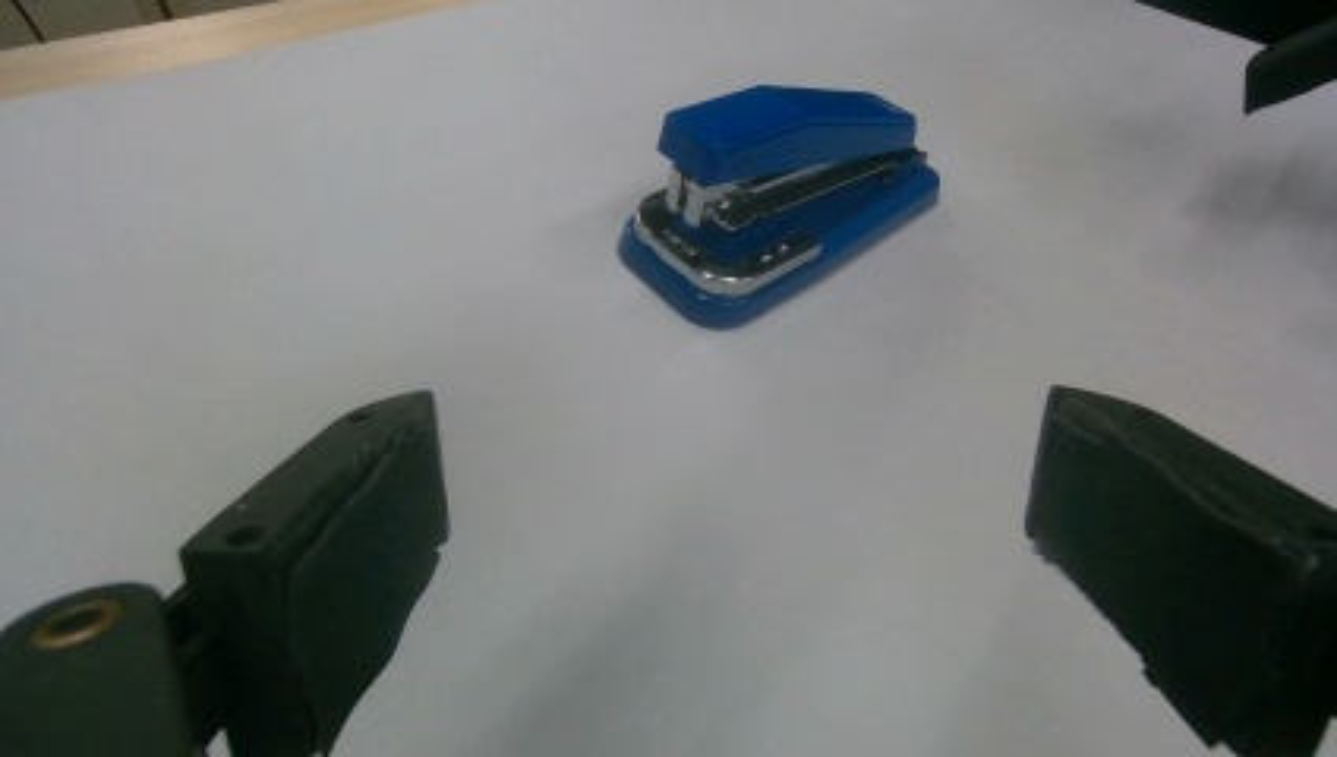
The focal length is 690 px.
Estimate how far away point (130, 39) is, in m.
0.344
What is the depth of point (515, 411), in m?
0.193
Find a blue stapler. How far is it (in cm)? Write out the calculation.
Pixel: (799, 178)
Edge pixels: (713, 98), (820, 277)
Size in pixels = √((820 − 713)² + (277 − 98)²) = 209 px
Physical size ≈ 6.9 cm
Depth = focal length × physical size / size in pixels = 690 × 6.9 / 209 = 22.8 cm
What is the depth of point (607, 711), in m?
0.144
